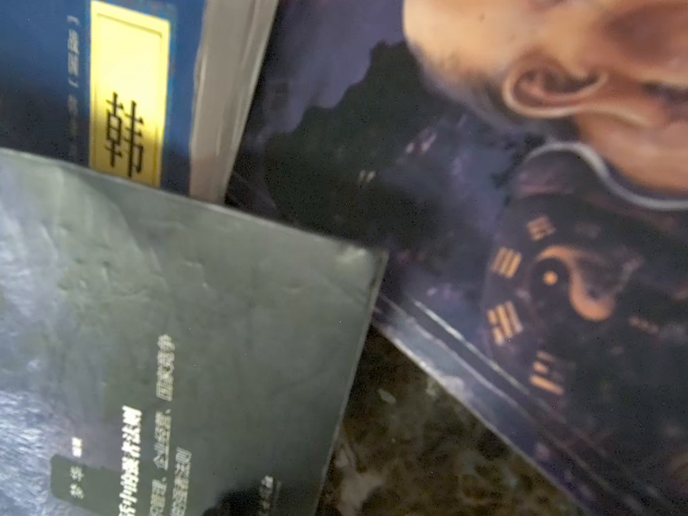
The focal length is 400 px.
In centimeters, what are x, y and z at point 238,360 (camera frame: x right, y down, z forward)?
(-2.0, 1.8, 7.2)

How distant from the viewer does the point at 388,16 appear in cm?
8.2

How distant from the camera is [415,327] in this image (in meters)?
0.076

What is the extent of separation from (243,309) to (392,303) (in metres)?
0.028

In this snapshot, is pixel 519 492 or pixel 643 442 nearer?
pixel 643 442

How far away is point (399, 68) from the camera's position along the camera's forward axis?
80mm

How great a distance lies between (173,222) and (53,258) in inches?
1.15

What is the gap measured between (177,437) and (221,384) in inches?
0.70

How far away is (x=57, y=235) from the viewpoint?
0.233 ft

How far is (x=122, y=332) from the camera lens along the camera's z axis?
7.4cm

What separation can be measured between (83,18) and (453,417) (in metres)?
0.120

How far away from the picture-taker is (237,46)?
80 millimetres

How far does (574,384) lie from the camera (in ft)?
0.227

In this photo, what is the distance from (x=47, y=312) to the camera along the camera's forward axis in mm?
75

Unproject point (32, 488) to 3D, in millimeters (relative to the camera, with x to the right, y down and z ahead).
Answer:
(-80, 56, 85)

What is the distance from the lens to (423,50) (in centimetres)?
7.9

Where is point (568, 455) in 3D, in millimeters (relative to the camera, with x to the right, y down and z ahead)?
(35, 30, 69)

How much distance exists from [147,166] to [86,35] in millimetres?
33
